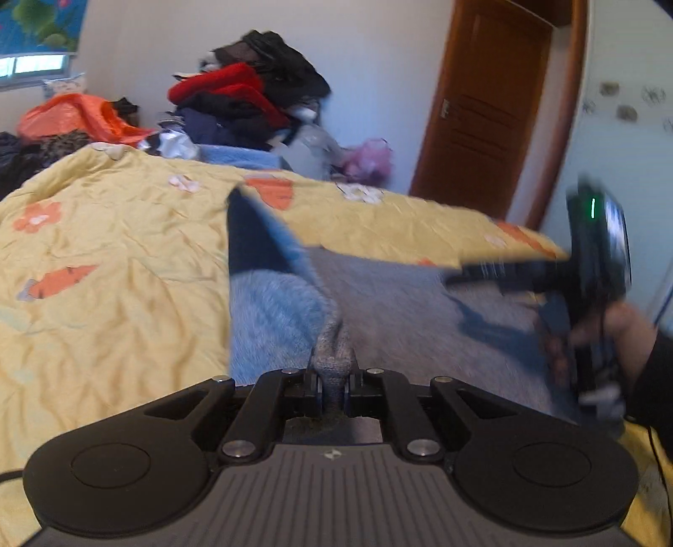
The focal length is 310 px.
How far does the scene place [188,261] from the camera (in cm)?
30.4

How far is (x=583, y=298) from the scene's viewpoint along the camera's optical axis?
0.614ft

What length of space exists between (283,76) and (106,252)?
1.76 m

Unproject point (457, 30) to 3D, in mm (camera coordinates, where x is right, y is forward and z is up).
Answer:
(930, 1621, 1836)

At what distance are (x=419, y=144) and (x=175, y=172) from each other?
2.08 m

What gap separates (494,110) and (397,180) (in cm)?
99.3

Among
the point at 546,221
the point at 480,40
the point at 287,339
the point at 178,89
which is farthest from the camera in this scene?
the point at 480,40

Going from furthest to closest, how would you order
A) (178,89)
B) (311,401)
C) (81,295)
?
(178,89)
(81,295)
(311,401)

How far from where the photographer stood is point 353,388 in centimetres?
10.1

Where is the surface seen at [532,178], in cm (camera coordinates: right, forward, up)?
(161.8, 206.2, 82.0)

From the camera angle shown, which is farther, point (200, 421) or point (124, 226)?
point (124, 226)

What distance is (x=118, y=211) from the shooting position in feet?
1.18

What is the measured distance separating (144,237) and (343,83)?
2.13 meters

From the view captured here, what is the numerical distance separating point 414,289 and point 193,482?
29.6cm

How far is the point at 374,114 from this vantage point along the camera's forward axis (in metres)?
2.05

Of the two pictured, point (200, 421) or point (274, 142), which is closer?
point (200, 421)

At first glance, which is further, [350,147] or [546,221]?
[350,147]

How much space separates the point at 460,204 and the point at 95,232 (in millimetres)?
2471

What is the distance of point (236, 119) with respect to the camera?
1387 mm

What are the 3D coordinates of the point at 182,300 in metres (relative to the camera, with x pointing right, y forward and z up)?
(-0.130, 0.254, -0.018)

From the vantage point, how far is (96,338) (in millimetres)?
187

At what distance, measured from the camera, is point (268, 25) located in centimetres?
168.5

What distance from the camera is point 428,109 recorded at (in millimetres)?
2015
